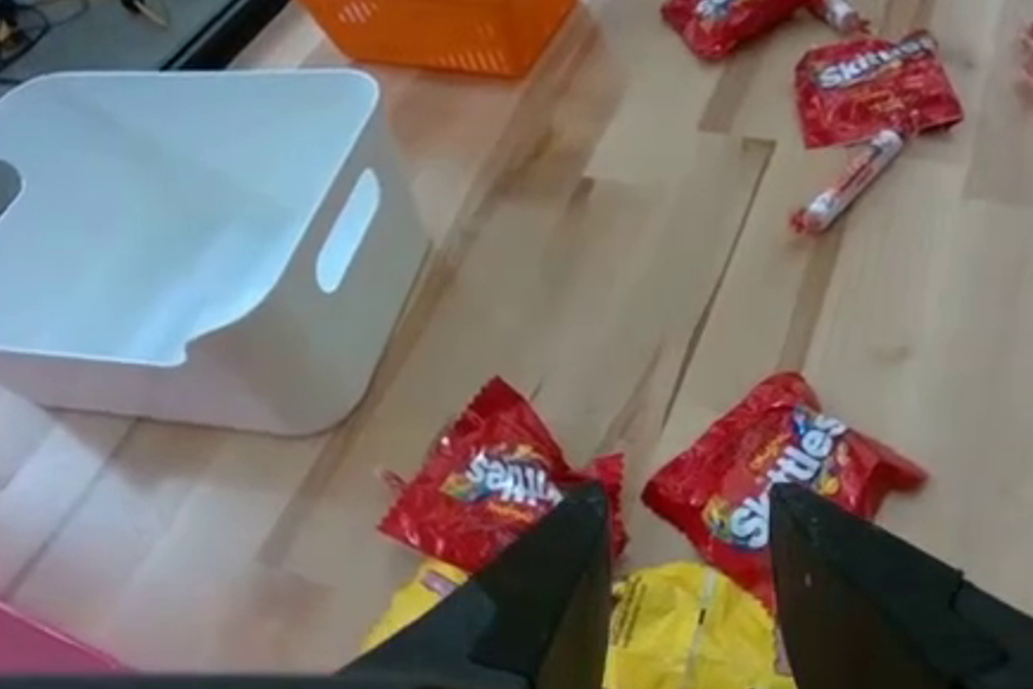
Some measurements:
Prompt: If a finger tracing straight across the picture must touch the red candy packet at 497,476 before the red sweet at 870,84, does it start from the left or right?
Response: Left

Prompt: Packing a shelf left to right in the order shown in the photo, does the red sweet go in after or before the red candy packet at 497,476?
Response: After

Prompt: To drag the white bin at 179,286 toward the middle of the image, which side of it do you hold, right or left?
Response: Right

